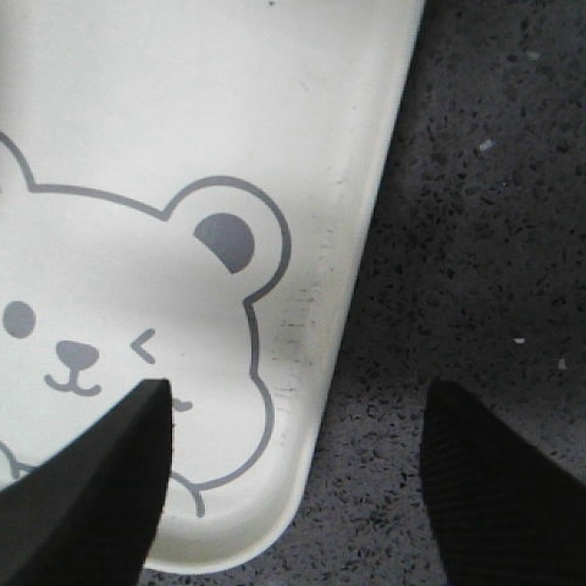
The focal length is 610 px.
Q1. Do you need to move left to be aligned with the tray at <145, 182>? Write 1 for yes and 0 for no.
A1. 1

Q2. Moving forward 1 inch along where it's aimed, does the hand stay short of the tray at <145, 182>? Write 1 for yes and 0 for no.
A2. 1

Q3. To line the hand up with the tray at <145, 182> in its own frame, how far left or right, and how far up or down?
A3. left 4.0 cm and up 3.7 cm

